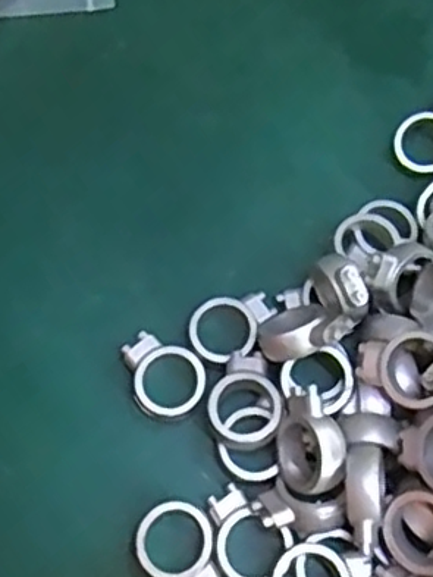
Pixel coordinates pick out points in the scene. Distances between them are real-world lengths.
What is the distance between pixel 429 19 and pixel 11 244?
21.0cm

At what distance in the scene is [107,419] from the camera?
30.5 cm

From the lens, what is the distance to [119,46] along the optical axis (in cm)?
36.0

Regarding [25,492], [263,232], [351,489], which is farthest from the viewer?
[263,232]

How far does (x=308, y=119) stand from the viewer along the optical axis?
1.137 ft

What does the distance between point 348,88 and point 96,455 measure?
18.6 centimetres

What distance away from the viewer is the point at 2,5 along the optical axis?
36.2 cm

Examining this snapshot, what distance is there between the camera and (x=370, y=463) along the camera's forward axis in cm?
26.9

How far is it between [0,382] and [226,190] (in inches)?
4.58

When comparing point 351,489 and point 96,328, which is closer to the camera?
point 351,489

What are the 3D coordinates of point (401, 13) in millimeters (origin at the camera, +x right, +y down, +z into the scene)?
(85, -126, 364)

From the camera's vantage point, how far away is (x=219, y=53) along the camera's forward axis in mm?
362

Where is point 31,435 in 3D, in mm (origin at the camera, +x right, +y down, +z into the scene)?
(-67, 53, 303)

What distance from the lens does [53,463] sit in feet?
0.989

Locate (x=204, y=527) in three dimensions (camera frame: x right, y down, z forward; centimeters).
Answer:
(-0.4, 8.0, 28.2)

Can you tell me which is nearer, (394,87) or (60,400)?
(60,400)

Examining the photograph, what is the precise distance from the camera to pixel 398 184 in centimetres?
33.2

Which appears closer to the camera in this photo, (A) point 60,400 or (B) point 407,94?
(A) point 60,400

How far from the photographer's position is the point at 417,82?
35.1 cm

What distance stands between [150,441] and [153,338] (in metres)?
0.037

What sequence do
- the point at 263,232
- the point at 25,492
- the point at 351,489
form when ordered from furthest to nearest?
the point at 263,232, the point at 25,492, the point at 351,489

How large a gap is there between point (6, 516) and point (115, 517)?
38 mm

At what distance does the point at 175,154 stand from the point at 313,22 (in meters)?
0.094
